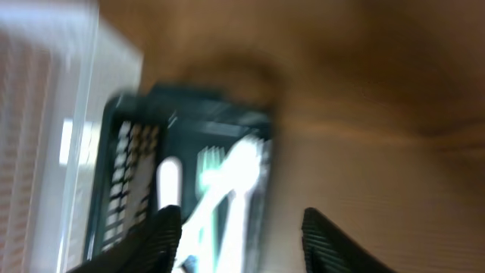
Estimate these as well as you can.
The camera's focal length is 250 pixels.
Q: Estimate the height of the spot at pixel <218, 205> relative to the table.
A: roughly 0.016 meters
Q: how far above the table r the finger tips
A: roughly 0.157 meters
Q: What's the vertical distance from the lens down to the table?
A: roughly 0.252 meters
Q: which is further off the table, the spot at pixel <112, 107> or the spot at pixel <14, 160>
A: the spot at pixel <112, 107>
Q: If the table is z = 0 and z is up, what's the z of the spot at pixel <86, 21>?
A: roughly 0.075 meters
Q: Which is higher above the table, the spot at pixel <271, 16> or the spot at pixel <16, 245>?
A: the spot at pixel <16, 245>
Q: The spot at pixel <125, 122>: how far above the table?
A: roughly 0.072 meters
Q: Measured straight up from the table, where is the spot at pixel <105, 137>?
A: roughly 0.086 meters
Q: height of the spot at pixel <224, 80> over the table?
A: roughly 0.000 meters
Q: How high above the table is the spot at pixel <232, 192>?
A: roughly 0.018 meters
